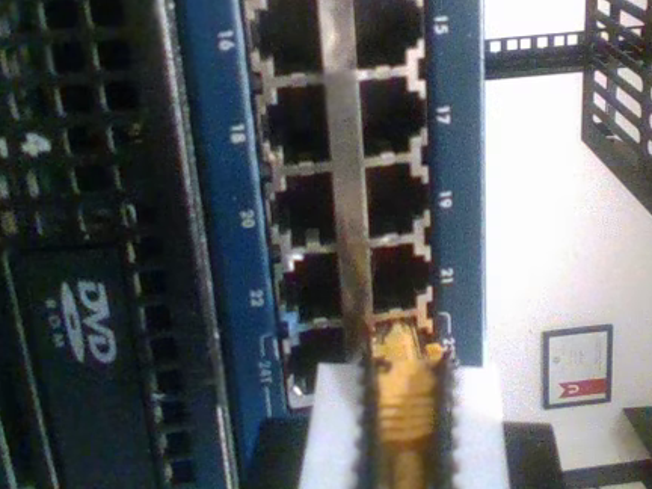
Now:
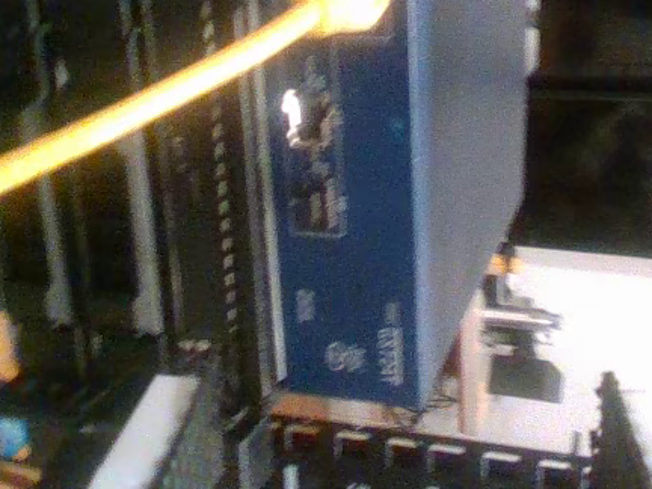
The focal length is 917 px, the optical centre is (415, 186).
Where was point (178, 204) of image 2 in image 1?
out of view
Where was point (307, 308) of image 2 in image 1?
out of view
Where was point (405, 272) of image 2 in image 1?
out of view
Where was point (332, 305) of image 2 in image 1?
out of view
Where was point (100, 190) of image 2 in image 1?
out of view
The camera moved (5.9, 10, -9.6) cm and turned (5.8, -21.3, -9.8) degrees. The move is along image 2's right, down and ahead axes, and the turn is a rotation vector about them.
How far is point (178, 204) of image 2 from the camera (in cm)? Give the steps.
Same point in image 1: out of view, so can't triangulate
Depth by eye: about 26.3 cm
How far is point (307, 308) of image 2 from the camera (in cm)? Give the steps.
Same point in image 1: out of view, so can't triangulate
Depth by eye: about 28.1 cm
